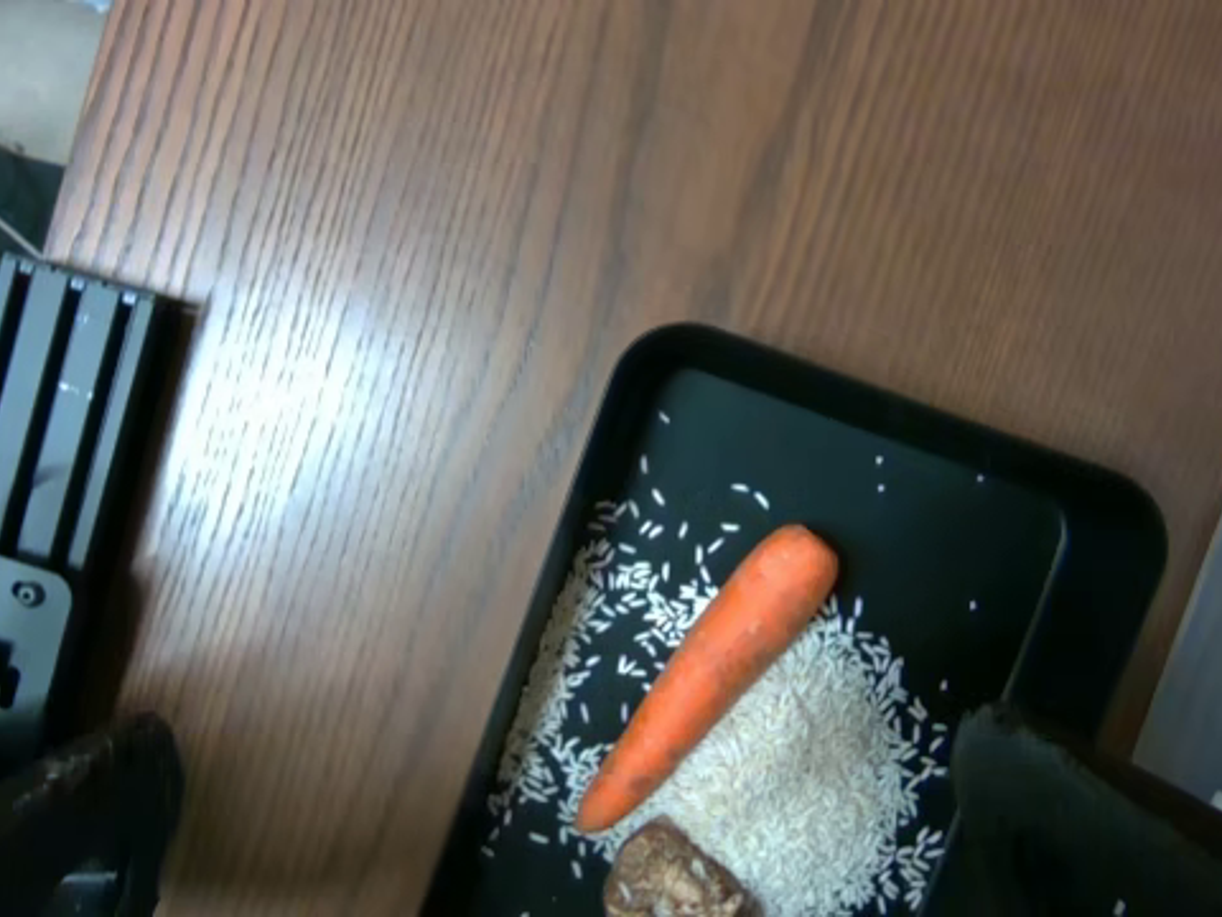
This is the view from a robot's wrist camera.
(1) Would turning the camera to the right make the black tray at (1001, 546) drift toward the edge of the frame?
Solution: No
(2) For a narrow frame that holds only half the photo, right or left, which half should go in so the part of the black tray at (1001, 546) is excluded?
Solution: Left
